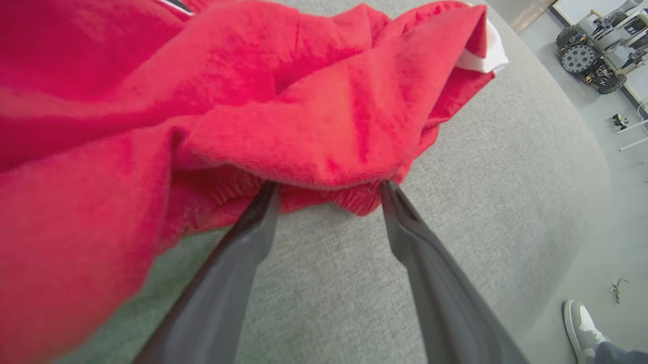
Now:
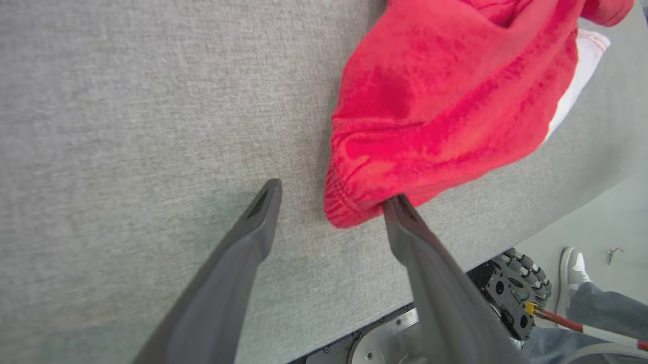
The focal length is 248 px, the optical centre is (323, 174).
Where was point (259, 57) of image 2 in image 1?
out of view
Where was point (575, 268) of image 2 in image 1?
[582, 327]
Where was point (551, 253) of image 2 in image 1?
[552, 316]
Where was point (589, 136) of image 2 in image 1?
[494, 253]
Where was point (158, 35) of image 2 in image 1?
out of view
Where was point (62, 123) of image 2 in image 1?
out of view
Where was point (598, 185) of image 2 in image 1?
[541, 308]
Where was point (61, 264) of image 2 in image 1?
out of view
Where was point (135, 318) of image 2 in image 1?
out of view
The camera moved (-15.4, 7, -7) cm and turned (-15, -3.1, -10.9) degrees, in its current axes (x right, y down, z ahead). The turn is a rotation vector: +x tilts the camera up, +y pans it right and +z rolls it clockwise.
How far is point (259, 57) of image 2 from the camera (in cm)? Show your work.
In image 1: out of view, so can't triangulate
Depth ≈ 10.9 cm
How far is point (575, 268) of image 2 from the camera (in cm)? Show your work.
In image 1: (582, 327)
Lens distortion: too large to triangulate
Depth ≈ 74.5 cm
